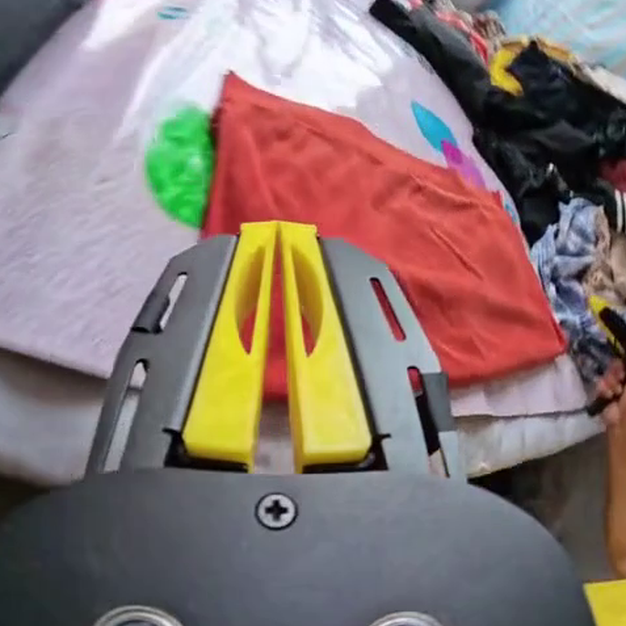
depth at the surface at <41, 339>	190mm
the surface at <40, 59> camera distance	251mm
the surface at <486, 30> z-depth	1151mm
